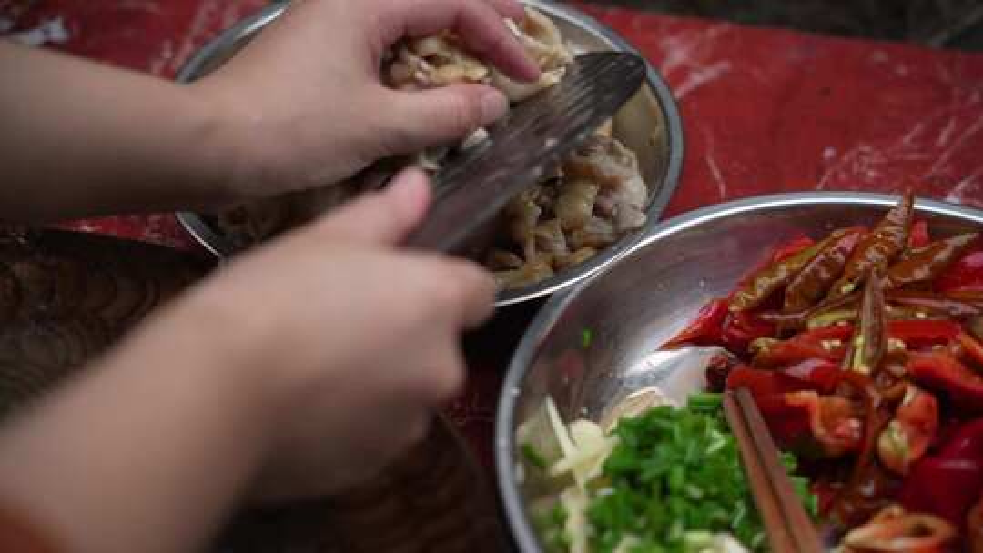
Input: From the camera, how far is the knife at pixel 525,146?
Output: 70.2cm
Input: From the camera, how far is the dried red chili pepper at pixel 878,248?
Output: 75.3cm
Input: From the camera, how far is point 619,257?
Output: 75.8cm
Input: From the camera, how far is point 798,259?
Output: 76.7cm
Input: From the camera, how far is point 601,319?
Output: 76.3cm
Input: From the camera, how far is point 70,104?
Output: 65.1cm
